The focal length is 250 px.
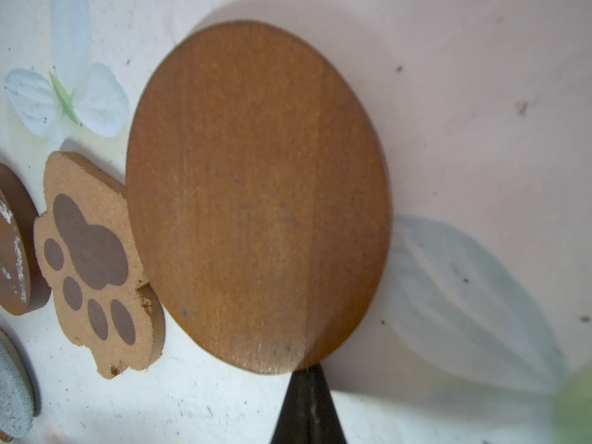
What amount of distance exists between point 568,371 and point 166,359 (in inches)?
6.50

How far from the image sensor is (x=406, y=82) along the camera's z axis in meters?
0.067

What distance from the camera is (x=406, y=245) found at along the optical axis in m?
0.072

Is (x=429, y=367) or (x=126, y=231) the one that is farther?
(x=126, y=231)

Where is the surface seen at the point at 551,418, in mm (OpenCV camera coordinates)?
(69, 49, 61)

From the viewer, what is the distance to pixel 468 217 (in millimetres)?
64

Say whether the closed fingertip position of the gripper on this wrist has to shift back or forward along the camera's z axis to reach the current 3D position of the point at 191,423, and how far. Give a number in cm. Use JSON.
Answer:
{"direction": "forward", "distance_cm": 4.5}

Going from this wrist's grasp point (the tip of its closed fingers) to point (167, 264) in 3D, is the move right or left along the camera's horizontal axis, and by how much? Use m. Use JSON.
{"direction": "left", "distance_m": 0.056}

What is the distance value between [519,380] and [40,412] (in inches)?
15.65

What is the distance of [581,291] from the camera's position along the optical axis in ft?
0.182

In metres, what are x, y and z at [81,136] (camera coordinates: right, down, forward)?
(-0.114, -0.043, 0.140)

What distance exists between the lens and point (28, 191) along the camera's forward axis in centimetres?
18.1

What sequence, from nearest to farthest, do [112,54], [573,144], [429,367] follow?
[573,144] → [429,367] → [112,54]

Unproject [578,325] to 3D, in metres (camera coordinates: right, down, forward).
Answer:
(0.069, 0.023, 0.057)

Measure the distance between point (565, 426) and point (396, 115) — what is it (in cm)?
8.9

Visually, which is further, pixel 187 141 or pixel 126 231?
pixel 126 231

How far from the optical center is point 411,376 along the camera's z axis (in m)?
0.077

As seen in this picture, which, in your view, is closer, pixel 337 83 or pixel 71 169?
pixel 337 83

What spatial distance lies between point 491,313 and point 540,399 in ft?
0.081

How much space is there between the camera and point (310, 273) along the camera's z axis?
0.075 m

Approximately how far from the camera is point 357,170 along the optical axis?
0.066 meters

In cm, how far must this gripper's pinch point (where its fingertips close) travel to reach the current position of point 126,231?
10.5

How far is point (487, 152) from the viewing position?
0.061 meters

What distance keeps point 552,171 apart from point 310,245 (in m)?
0.061

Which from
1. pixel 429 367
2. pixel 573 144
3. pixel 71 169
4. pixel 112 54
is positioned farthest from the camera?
pixel 71 169

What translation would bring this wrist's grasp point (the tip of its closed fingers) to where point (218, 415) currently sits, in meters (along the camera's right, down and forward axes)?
(-0.042, 0.037, 0.033)

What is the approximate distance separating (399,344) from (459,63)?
76mm
